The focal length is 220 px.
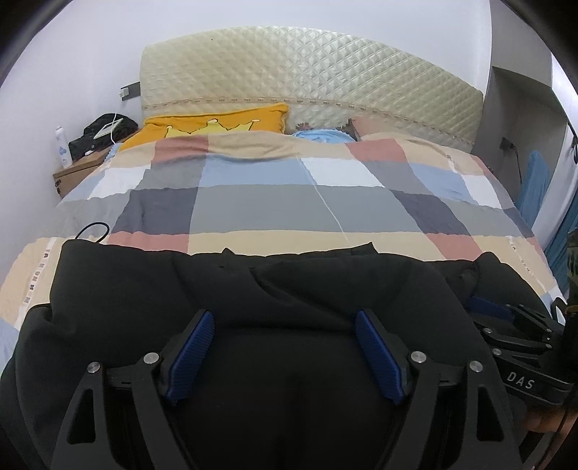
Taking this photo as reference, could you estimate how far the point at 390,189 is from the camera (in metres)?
0.501

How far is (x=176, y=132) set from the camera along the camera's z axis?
23.34 inches

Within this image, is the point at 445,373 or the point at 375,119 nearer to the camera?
the point at 445,373

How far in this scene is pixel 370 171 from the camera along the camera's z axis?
0.558m

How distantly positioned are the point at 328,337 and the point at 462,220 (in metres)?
0.569

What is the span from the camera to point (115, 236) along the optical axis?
1.062ft

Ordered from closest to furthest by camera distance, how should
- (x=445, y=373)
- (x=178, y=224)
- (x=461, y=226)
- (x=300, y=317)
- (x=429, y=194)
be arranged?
(x=445, y=373), (x=300, y=317), (x=178, y=224), (x=461, y=226), (x=429, y=194)

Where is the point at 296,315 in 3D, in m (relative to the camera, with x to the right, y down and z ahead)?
(0.006, 0.037, 0.125)

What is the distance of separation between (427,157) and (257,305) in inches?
30.92

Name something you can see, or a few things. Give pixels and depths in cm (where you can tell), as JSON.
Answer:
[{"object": "bedside cabinet", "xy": [77, 172]}, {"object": "quilted headboard", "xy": [306, 72], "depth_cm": 68.6}, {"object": "yellow pillow", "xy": [220, 125], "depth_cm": 62.7}, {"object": "bed", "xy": [289, 203], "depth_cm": 42.7}, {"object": "black jacket", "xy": [253, 289], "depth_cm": 13.1}]

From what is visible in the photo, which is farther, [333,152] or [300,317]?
[333,152]

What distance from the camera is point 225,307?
12.8 cm

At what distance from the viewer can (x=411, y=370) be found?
2.60 inches

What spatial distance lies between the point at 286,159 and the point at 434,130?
0.829 metres

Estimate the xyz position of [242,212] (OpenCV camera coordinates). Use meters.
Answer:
(-0.079, -0.072, 0.398)

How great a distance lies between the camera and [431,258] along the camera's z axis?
34.0 centimetres

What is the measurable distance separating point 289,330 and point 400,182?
564mm

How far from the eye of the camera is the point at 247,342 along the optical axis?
11.9 cm
